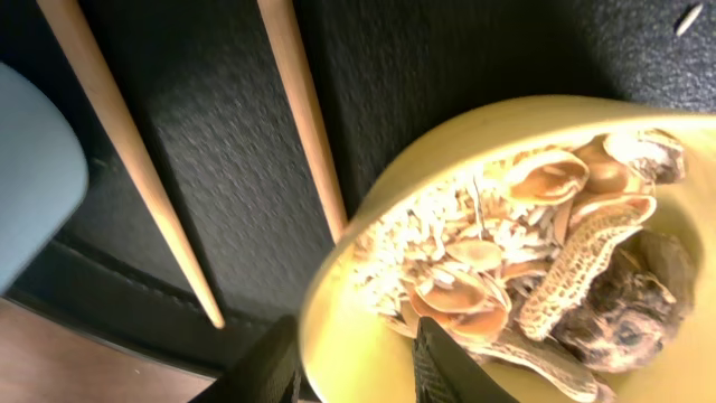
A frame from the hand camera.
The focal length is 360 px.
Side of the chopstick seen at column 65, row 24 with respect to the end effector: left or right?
left
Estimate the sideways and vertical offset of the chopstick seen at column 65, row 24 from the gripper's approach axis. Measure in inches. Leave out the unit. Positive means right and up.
(-2.9, 2.9)
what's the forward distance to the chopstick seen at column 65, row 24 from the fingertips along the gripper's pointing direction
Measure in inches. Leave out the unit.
1.1
